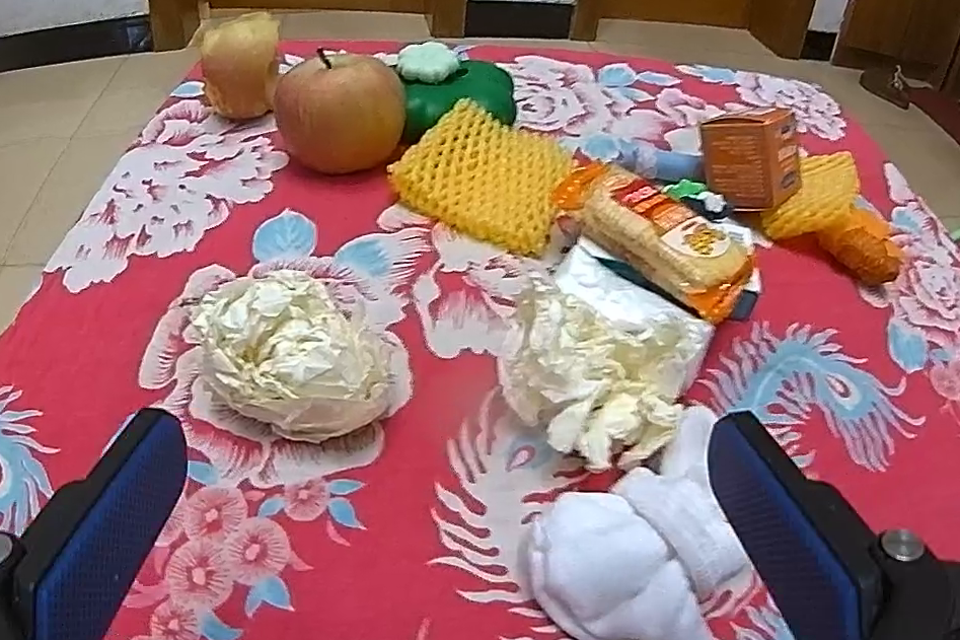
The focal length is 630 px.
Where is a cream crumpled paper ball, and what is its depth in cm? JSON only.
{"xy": [298, 356], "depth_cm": 19.2}
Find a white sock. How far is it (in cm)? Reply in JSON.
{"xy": [622, 579], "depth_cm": 15.1}
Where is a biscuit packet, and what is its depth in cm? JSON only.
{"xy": [663, 239], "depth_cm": 24.6}
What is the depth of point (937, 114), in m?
1.93
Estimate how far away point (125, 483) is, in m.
0.08
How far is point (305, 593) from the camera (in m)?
0.17
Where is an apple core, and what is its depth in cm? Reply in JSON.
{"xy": [239, 64], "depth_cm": 34.8}
